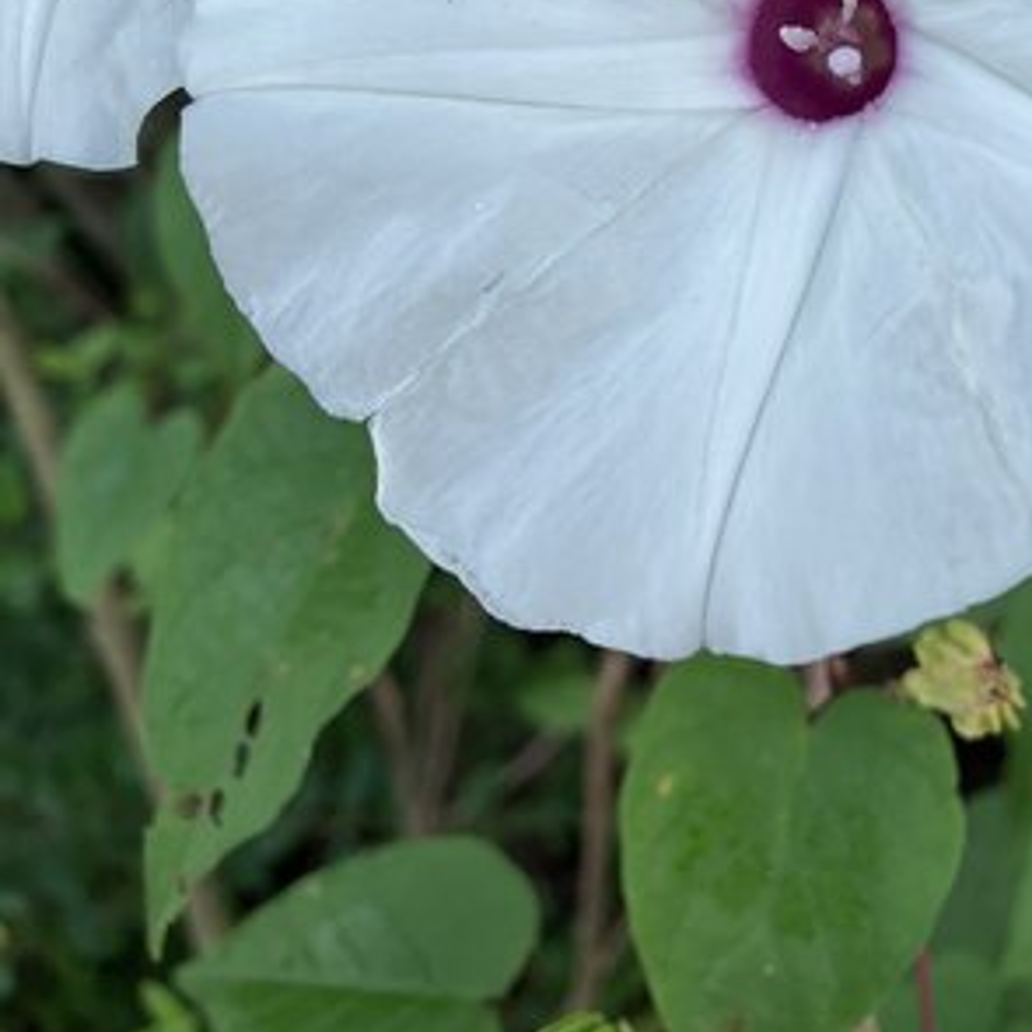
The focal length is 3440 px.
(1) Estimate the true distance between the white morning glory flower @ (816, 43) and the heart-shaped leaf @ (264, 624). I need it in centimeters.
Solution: Somewhere around 6.9 cm.
